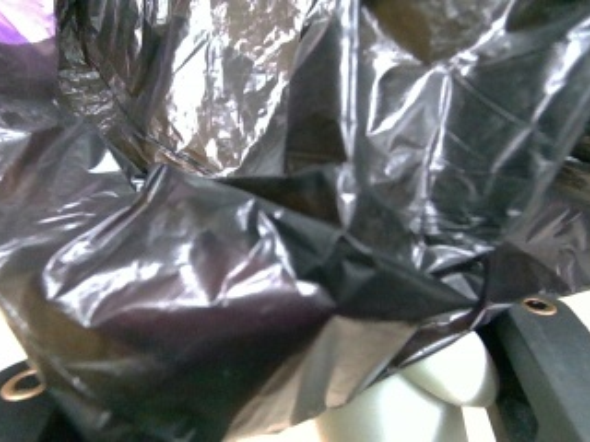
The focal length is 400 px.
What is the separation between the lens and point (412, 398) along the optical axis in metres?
0.074

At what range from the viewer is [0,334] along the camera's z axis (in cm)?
30.3

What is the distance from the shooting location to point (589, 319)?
1.084 ft

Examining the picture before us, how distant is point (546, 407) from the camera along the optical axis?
57mm

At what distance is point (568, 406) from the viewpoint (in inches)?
2.13

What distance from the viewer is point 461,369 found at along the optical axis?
0.231 feet
